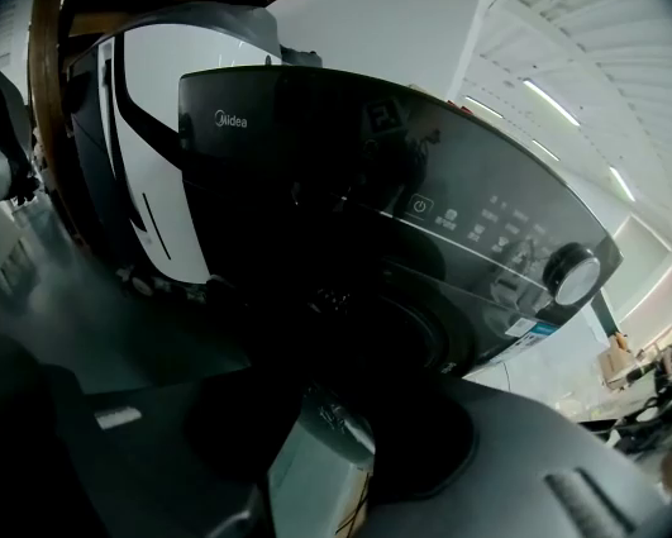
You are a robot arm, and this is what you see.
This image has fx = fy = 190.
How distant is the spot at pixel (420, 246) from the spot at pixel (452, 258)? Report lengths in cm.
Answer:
It comes to 3.3 cm.
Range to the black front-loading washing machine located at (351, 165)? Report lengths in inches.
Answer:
About 5.5 in from the camera.
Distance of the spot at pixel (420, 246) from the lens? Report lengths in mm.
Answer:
The camera is 163 mm from the spot at pixel (420, 246).
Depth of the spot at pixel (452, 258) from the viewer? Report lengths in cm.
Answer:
It's roughly 16.0 cm from the lens.
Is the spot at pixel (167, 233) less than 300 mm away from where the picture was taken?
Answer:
no
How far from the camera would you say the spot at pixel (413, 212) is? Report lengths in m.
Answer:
About 0.146 m.
